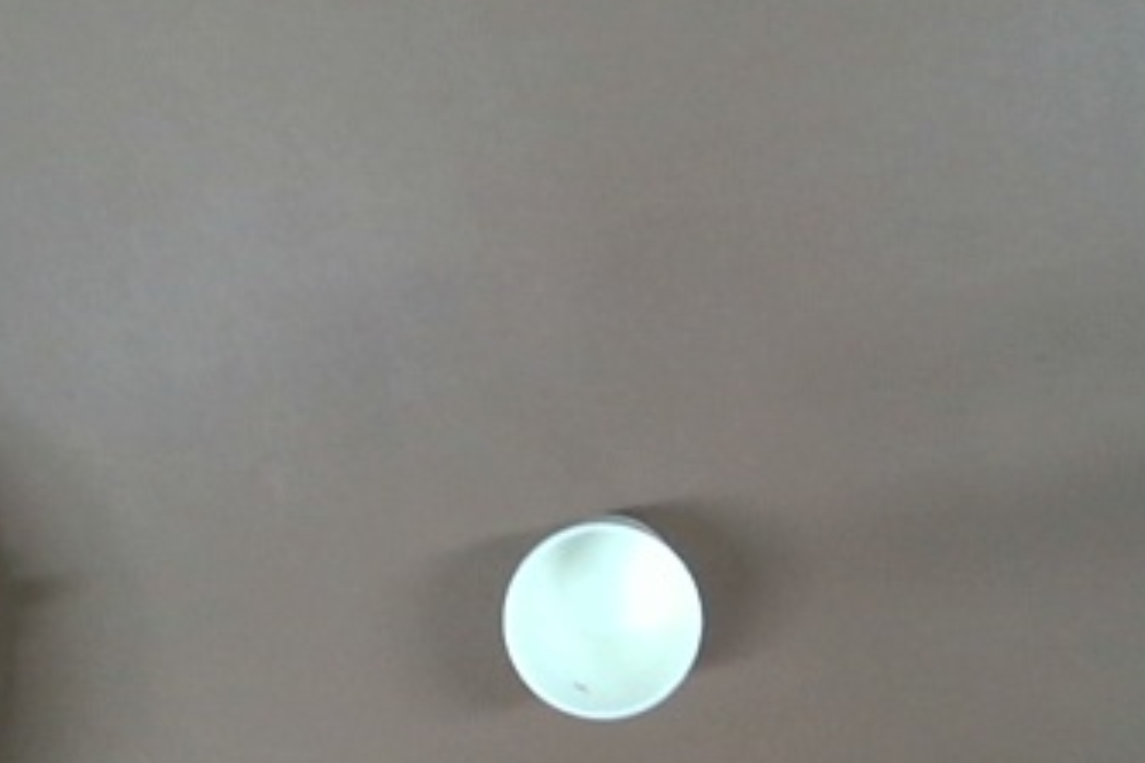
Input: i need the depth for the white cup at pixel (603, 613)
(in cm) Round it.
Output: Roughly 53 cm
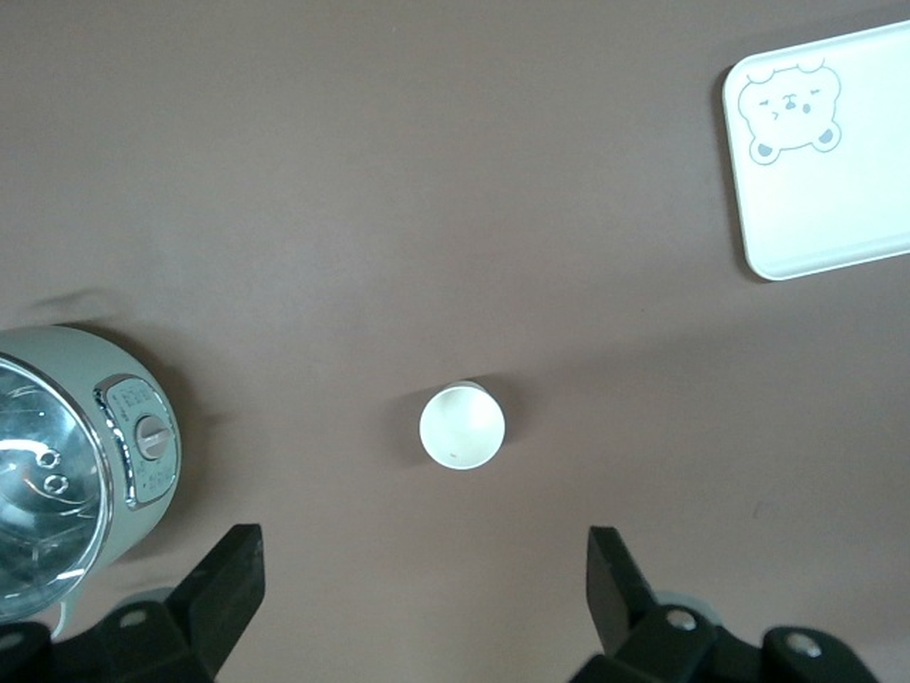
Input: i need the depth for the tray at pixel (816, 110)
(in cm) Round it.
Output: Roughly 54 cm
